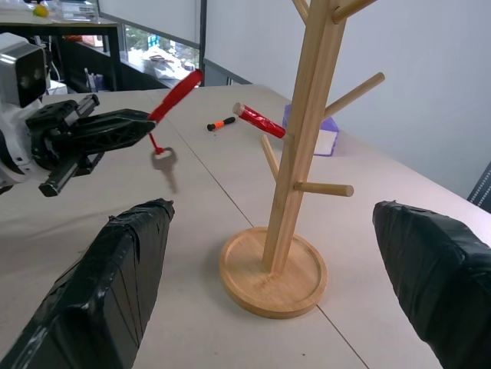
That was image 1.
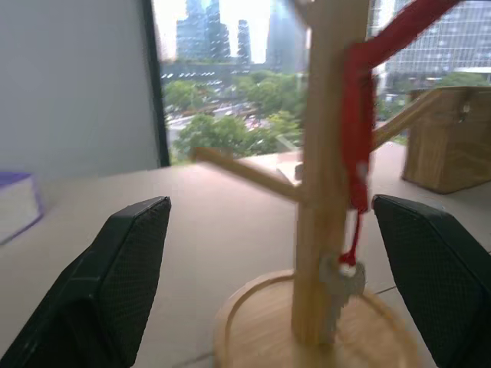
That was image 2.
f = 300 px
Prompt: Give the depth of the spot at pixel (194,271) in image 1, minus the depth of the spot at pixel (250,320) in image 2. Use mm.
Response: 140 mm

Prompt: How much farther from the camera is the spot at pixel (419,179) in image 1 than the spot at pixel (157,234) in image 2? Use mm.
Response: 521 mm

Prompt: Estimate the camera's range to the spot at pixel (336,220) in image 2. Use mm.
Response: 161 mm

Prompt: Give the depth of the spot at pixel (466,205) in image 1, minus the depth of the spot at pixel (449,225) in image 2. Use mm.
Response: 470 mm

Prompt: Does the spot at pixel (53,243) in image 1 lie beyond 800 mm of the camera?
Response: no

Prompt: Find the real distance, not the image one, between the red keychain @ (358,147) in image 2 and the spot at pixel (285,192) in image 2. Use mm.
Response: 47 mm

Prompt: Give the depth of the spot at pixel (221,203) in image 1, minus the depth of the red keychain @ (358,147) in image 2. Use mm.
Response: 323 mm

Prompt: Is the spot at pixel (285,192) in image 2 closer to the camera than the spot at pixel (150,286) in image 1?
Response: no

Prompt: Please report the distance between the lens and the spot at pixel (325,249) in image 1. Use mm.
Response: 399 mm

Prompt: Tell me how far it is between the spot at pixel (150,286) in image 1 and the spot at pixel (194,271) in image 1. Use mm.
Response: 276 mm

